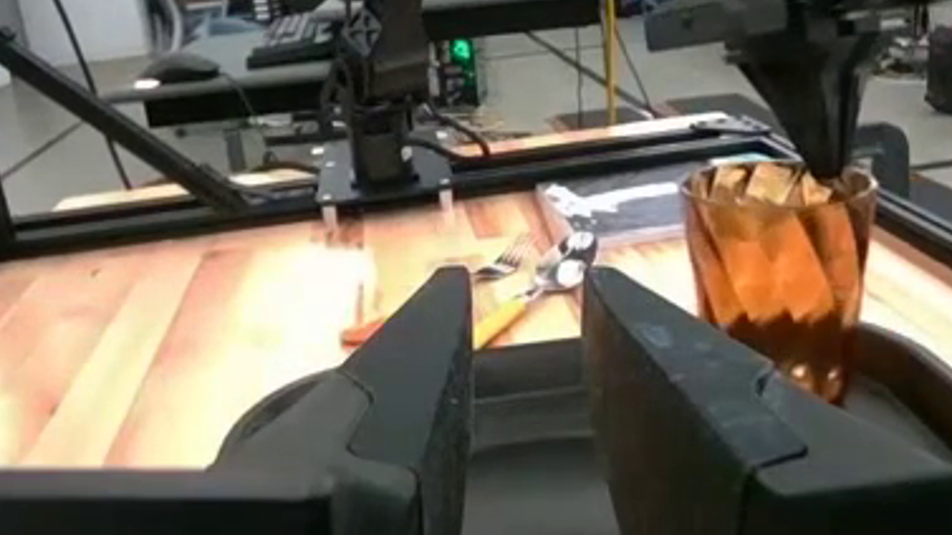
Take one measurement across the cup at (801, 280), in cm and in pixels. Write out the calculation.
Real span ≈ 7.5 cm
Endpoints: (693, 268), (861, 288)
Span in the image = √((861 - 693)² + (288 - 268)²) = 169 px
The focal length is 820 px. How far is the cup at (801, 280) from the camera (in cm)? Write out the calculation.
Depth = focal length · real span / span in the image = 820 · 7.5 / 169 = 36.4 cm
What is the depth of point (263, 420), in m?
0.408
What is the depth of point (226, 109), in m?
1.081
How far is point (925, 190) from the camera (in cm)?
251.8
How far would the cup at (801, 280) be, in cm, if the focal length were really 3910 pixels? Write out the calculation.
Depth = focal length · real span / span in the image = 3910 · 7.5 / 169 = 173.5 cm
